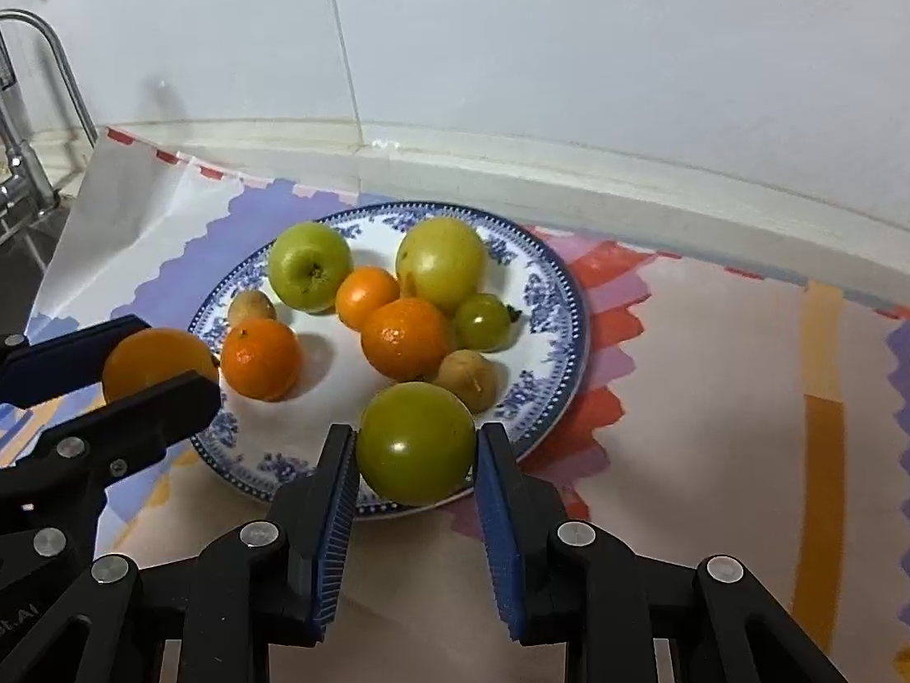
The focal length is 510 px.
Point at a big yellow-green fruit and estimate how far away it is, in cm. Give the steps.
Pixel: (442, 253)
Edges: (401, 243), (481, 280)
Apparent size = sqrt((481 - 401)^2 + (280 - 243)^2) = 88 px
Real size ≈ 4.4 cm
Depth = focal length * real size / apparent size = 510 * 4.4 / 88 = 25.5 cm
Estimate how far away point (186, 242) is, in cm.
37.8
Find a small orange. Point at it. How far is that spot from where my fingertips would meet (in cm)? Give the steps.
Where the fingertips would meet: pixel (420, 441), depth ≈ 12.9 cm
Small orange: pixel (259, 353), depth ≈ 22.9 cm
Forward = object depth - fingertip depth = 22.9 - 12.9 = 10.0 cm
Right of the fingertips ≈ -7.4 cm
Down from the fingertips ≈ -1.2 cm
Distance = sqrt(forward^2 + right^2 + down^2) = sqrt(10.0^2 + (-7.4)^2 + (-1.2)^2) = 12.5 cm
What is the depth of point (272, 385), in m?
0.23
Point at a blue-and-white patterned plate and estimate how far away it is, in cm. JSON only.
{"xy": [259, 446], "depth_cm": 21.7}
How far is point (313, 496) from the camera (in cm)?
8.9
